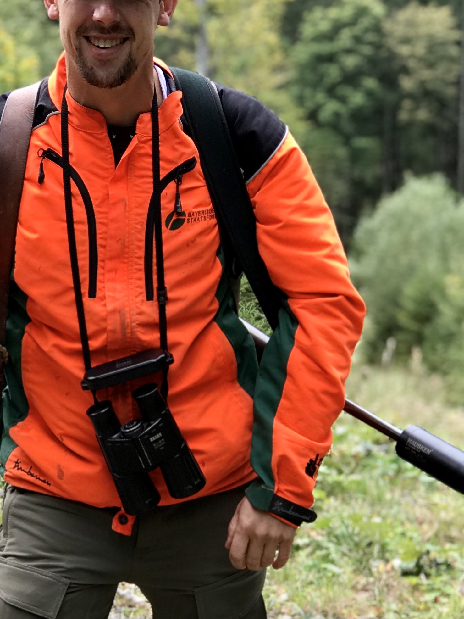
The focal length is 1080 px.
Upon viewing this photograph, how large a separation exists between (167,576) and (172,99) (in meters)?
1.08

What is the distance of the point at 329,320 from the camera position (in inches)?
95.2

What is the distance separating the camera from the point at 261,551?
2.37m

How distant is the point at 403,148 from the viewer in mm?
65477

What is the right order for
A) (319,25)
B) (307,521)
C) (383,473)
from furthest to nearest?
1. (319,25)
2. (383,473)
3. (307,521)

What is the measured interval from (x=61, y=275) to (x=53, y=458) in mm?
406

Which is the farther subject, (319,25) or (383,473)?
(319,25)

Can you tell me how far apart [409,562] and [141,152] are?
3625 mm

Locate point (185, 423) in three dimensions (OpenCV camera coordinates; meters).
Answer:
(-0.10, 0.25, 2.42)

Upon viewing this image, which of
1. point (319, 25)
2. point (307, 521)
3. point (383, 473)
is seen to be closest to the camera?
point (307, 521)

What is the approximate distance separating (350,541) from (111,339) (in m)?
3.71

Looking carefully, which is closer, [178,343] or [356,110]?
[178,343]

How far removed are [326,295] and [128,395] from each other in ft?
1.61

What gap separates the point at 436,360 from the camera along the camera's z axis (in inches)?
919

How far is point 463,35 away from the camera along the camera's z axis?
65.6 m

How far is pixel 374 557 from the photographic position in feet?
18.5

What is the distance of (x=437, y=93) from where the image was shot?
64748mm

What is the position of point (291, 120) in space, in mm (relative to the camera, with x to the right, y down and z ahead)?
(2331, -7475, 44921)

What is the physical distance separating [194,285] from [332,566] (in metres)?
3.34

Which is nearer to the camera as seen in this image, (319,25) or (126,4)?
(126,4)

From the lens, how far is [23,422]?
2.44 metres

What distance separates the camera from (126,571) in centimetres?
241

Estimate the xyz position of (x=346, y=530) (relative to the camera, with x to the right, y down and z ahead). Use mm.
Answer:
(621, 1190, 5823)
